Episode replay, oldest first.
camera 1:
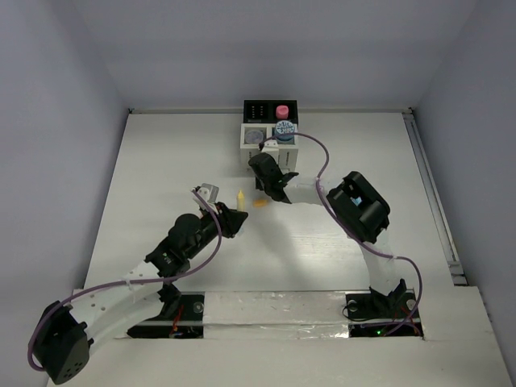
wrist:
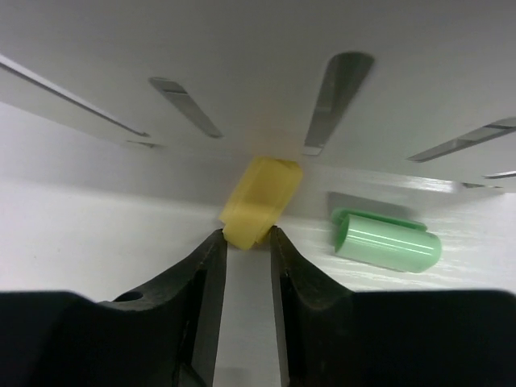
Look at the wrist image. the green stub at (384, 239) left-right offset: right by 0.06 m
